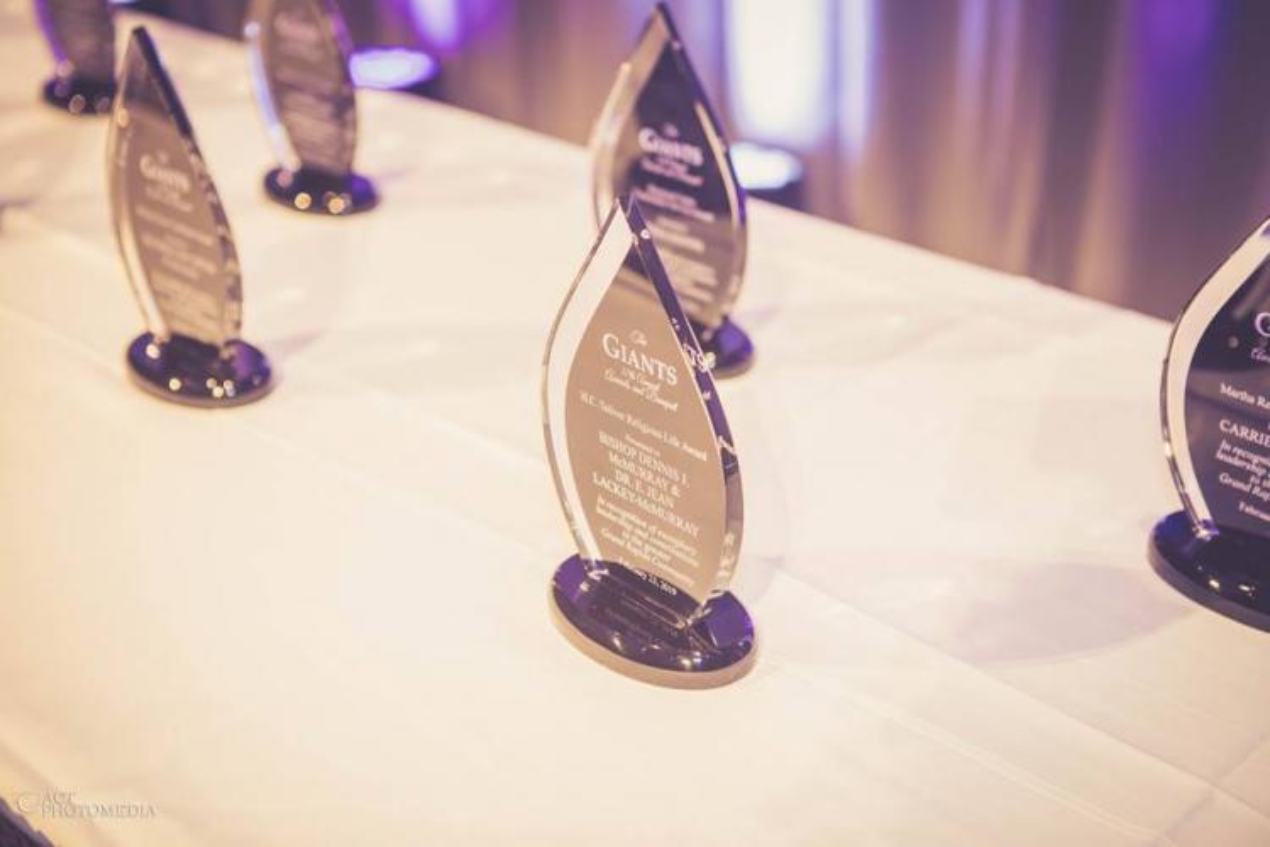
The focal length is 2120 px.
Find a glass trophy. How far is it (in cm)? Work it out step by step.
Pixel: (644, 475)
Opposite edges: (610, 214), (671, 685)
Span in pixels = √((671 − 610)² + (685 − 214)²) = 475 px
Physical span ≈ 21.6 cm
Depth = focal length × physical span / span in pixels = 2120 × 21.6 / 475 = 96.4 cm
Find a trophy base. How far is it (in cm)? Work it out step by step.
Pixel: (651, 631)
Opposite edges: (552, 597), (752, 664)
Span in pixels = √((752 − 552)² + (664 − 597)²) = 211 px
Physical span ≈ 9.9 cm
Depth = focal length × physical span / span in pixels = 2120 × 9.9 / 211 = 99.5 cm
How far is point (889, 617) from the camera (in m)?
1.042
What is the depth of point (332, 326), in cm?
131.5
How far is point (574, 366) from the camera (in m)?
0.965
